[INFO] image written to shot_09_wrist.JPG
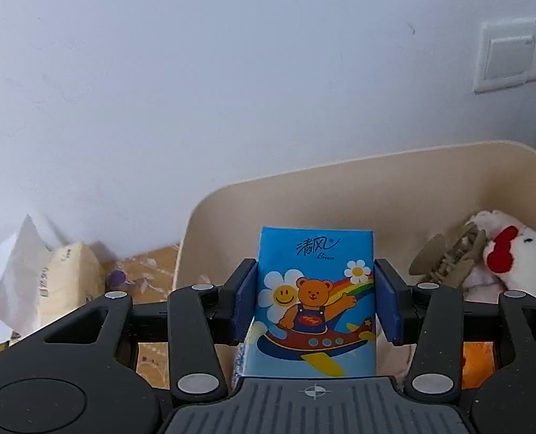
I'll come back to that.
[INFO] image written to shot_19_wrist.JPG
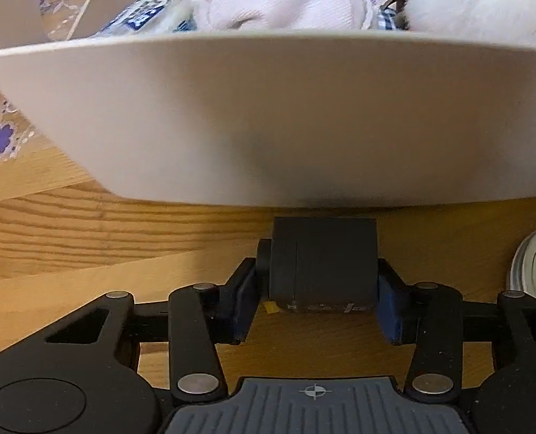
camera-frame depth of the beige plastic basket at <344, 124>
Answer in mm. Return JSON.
{"answer_mm": 98}
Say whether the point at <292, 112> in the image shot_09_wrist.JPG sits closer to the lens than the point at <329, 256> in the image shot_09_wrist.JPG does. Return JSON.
{"answer": false}
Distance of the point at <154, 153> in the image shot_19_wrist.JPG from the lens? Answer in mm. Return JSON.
{"answer_mm": 124}
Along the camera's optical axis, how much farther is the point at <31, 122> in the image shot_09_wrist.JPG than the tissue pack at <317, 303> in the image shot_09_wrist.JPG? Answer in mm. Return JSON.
{"answer_mm": 173}
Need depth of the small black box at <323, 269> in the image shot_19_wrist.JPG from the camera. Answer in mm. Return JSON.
{"answer_mm": 136}
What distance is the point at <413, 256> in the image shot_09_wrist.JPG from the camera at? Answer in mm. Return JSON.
{"answer_mm": 364}
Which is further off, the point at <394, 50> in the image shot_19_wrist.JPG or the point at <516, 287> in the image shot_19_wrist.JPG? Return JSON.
{"answer": "point at <516, 287> in the image shot_19_wrist.JPG"}
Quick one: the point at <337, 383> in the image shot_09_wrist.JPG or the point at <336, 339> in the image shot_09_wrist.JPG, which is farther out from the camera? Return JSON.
{"answer": "point at <336, 339> in the image shot_09_wrist.JPG"}
